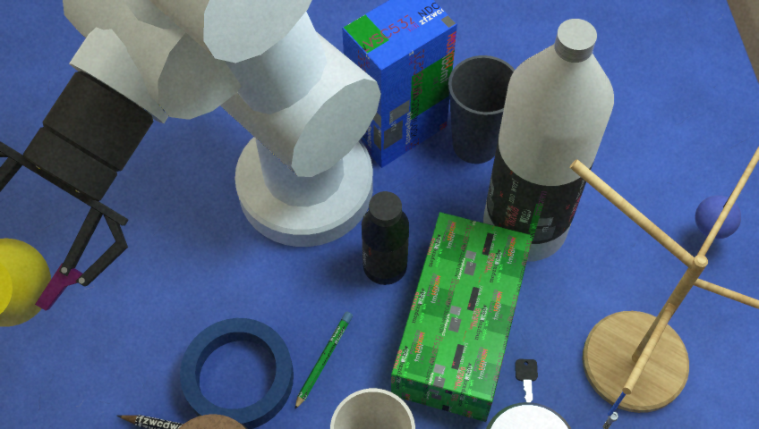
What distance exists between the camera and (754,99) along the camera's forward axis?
1.10m

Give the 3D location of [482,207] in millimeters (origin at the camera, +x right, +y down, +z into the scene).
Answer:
(108, -7, 1038)

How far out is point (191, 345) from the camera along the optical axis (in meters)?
0.94

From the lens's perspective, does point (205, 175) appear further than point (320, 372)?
Yes

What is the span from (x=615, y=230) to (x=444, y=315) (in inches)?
9.01

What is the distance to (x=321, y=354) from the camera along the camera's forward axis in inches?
37.62

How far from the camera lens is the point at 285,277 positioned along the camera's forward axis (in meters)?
1.00

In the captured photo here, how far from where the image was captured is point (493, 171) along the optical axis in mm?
932

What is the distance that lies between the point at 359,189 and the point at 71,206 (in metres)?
0.30

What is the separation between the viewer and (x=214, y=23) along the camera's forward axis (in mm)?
639

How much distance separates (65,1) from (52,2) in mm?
447

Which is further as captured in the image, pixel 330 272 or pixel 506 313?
pixel 330 272

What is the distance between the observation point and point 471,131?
39.32 inches

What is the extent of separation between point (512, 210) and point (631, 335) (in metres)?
0.17

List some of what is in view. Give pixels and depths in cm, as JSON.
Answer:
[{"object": "bottle", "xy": [385, 239], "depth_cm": 91.3}]

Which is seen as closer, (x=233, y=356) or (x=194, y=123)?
(x=233, y=356)

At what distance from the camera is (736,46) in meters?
1.14

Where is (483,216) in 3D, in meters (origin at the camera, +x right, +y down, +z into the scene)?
(0.108, 0.002, 1.028)
